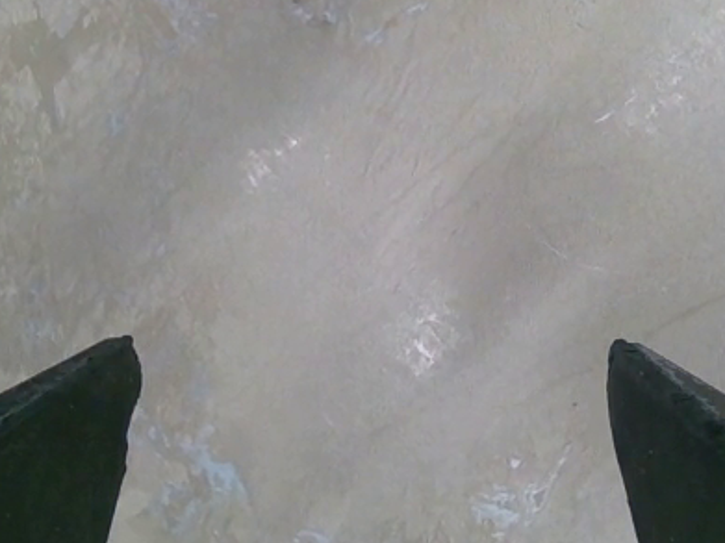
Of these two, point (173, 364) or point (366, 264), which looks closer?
point (366, 264)

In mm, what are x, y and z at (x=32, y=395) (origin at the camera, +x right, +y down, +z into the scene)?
(-46, 17, 115)

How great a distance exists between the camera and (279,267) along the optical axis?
296mm

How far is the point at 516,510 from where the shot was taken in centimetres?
27.7

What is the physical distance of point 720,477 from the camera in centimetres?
9.4

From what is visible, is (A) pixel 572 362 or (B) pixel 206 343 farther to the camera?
(B) pixel 206 343

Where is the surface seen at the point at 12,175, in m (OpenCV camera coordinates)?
(-0.141, -0.039, 0.328)

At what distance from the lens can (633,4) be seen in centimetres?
24.6

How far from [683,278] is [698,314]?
12 mm

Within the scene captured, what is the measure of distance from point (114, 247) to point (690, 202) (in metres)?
0.213

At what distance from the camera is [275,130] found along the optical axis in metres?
0.290

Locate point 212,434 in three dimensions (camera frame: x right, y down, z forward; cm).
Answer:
(-5.7, 6.2, 31.2)

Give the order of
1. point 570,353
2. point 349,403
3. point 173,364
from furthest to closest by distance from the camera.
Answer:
point 173,364, point 349,403, point 570,353

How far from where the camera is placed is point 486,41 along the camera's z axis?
0.262 m

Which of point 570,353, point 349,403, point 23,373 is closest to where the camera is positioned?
point 570,353

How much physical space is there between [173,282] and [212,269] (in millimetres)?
17

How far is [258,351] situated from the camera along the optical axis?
11.88 inches

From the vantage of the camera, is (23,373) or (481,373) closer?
(481,373)

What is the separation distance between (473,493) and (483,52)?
152mm

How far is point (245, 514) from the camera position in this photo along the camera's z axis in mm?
311

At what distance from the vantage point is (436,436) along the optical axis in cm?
28.3

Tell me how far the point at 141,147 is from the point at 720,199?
209 mm

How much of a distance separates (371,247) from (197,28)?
0.105 m
